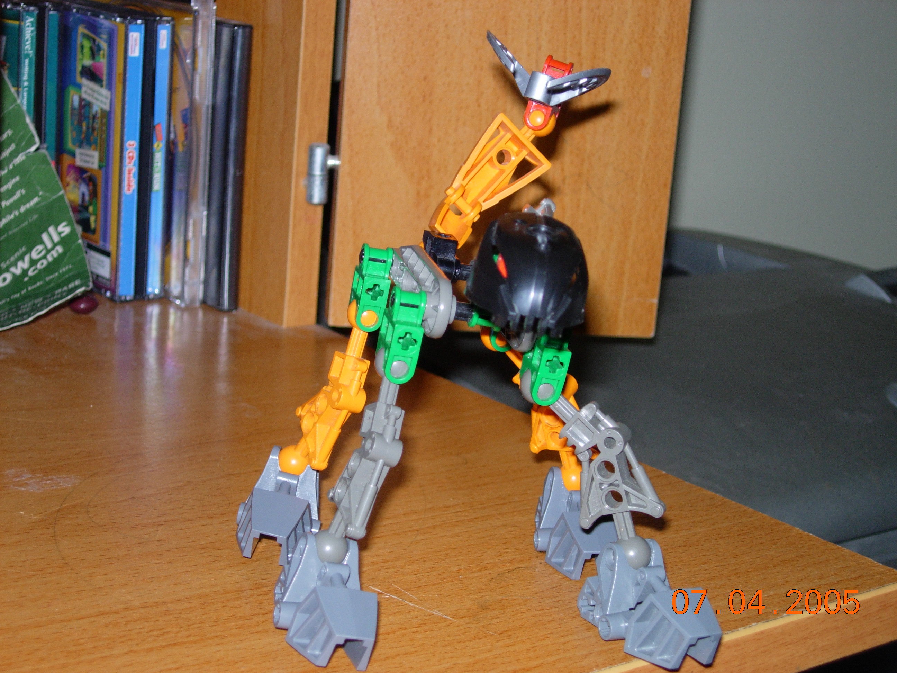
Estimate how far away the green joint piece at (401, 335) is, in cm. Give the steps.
Endpoints: (411, 291), (390, 381)
Actual size: about 2.4 cm
Size in pixels = sqrt((411 - 390)^2 + (381 - 291)^2) = 92 px
Focal length: about 1860 px
Distance from the camera = focal length * actual size / size in pixels = 1860 * 2.4 / 92 = 48.5 cm
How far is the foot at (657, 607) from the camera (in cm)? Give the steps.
Endpoints: (598, 555), (709, 664)
Actual size: about 4.1 cm
Size in pixels = sqrt((709 - 598)^2 + (664 - 555)^2) = 156 px
Distance from the camera = focal length * actual size / size in pixels = 1860 * 4.1 / 156 = 48.9 cm
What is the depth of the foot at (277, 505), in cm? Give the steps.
Endpoints: (274, 446), (283, 565)
Actual size: about 3.5 cm
Size in pixels = sqrt((283 - 274)^2 + (565 - 446)^2) = 119 px
Distance from the camera = focal length * actual size / size in pixels = 1860 * 3.5 / 119 = 54.7 cm
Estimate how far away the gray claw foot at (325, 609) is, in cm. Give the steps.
Endpoints: (321, 531), (321, 666)
Actual size: about 3.4 cm
Size in pixels = 666 - 531 = 135 px
Distance from the camera = focal length * actual size / size in pixels = 1860 * 3.4 / 135 = 46.8 cm
